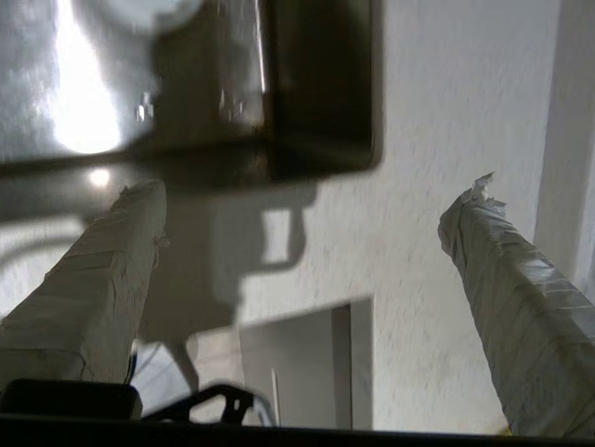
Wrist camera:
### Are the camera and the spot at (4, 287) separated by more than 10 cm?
yes

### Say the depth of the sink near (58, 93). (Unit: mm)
approximately 396 mm

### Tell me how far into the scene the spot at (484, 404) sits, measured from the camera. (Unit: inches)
approximately 16.3 in

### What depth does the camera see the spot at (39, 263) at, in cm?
approximately 23.8 cm

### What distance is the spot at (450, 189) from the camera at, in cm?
approximately 33.3 cm

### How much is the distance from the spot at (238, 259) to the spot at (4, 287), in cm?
approximately 14.9 cm

